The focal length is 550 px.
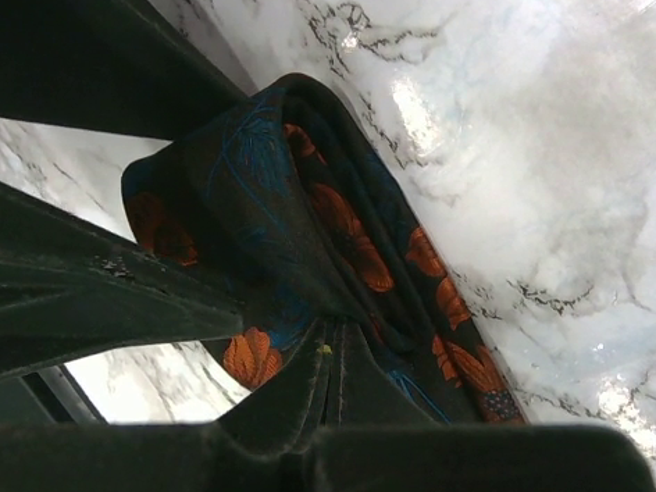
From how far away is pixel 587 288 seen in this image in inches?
5.47

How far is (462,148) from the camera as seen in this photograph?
142mm

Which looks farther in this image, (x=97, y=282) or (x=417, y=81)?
(x=417, y=81)

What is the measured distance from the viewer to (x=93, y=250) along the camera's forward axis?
3.95 inches

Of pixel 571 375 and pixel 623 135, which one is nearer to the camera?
pixel 623 135

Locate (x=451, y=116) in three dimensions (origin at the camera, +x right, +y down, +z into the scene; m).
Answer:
(0.032, -0.034, 0.140)

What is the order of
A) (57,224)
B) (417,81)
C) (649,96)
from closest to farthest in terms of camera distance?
(57,224) < (649,96) < (417,81)

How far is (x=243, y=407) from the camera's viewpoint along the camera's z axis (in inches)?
3.42

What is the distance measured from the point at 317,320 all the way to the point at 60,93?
9.1 cm

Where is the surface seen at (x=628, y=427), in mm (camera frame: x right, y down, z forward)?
(84, 51, 146)

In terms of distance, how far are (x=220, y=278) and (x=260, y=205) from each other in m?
0.025

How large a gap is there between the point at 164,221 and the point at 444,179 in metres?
0.074

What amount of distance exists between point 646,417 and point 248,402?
0.116m

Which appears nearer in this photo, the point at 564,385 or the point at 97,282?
the point at 97,282

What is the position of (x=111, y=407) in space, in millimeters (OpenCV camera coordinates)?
(-97, 73, 249)

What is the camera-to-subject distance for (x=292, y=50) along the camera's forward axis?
0.504 ft

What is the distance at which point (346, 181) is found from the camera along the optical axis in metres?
0.148

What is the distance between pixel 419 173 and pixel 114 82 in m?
0.083

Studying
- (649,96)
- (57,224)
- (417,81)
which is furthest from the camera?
(417,81)

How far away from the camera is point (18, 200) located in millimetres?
93

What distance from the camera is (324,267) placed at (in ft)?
0.434

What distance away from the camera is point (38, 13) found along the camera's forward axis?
0.130 meters

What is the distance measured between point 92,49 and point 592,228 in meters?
0.132
